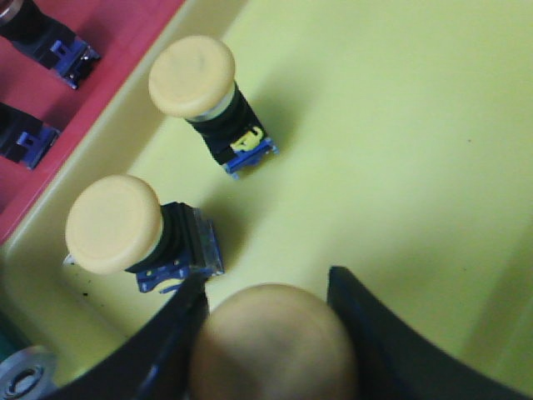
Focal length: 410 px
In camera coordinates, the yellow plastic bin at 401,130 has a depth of 21.5 cm.
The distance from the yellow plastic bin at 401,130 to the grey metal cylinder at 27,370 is 20.2 cm.
